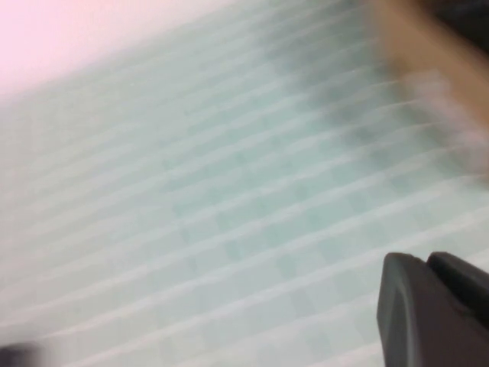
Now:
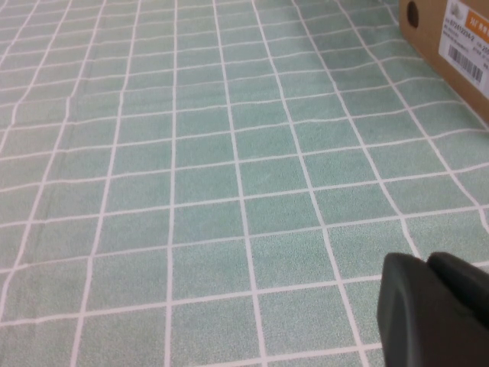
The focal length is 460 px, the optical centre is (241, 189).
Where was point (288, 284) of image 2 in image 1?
[361, 346]
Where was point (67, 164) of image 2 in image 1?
[180, 267]
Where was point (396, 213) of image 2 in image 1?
hidden
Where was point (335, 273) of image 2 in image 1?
hidden
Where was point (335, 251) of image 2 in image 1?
hidden
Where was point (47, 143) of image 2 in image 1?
[159, 250]
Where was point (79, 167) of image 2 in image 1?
[189, 270]
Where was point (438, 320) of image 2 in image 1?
on the gripper
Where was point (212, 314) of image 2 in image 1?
out of view
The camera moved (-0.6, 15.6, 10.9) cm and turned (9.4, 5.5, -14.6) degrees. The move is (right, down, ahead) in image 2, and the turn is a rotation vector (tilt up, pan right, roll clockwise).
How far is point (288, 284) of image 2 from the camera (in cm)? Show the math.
In image 1: (361, 346)
Lens distortion: small
Corrected for the turn = (361, 346) rotated by (-9.4, -5.5, 14.6) degrees = (267, 454)
Parallax in y = 454 − 284 = 170 px
Pixels from centre = 454 − 189 = 265 px
Depth = (focal length × move down − pixels from centre × move ahead) / parallax = (460 × 15.6 − 265 × 10.9) / 170 = (7176 − 2888.5) / 170 = 4287.5 / 170 = 25.2 cm
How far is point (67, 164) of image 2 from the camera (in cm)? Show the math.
In image 1: (180, 267)
Lens distortion: small
Corrected for the turn = (180, 267) rotated by (-9.4, -5.5, 14.6) degrees = (102, 324)
Parallax in y = 324 − 164 = 160 px
Pixels from centre = 324 − 189 = 135 px
Depth = (focal length × move down − pixels from centre × move ahead) / parallax = (460 × 15.6 − 135 × 10.9) / 160 = (7176 − 1471.5) / 160 = 5704.5 / 160 = 35.7 cm
